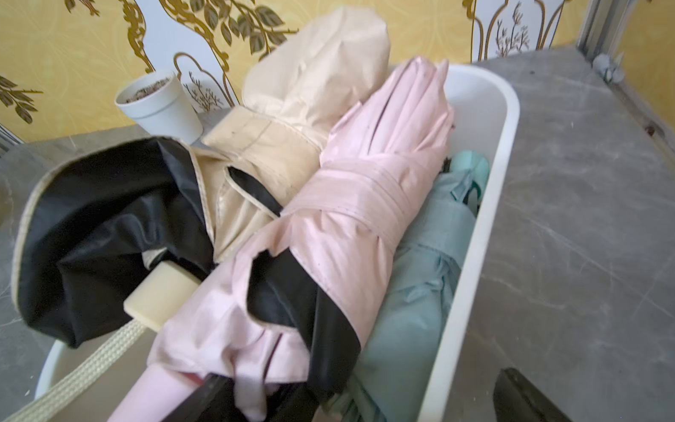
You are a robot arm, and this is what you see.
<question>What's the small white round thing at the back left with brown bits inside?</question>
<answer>It's a small white cup.</answer>
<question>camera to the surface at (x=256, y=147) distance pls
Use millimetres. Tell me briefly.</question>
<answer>The surface at (x=256, y=147) sits about 152 mm away.</answer>
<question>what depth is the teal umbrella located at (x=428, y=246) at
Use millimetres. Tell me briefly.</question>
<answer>139 mm from the camera.</answer>
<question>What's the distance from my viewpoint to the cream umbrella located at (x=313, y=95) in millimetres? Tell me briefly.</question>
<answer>The depth is 153 mm.</answer>
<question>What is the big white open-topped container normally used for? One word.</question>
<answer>Storage</answer>
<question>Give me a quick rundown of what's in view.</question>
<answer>Three folded umbrellas in cream, pink and teal are piled in a white bin on a grey marbled surface. A small white cup with brown stuff in it sits behind the bin, against yellow patterned wallpaper.</answer>
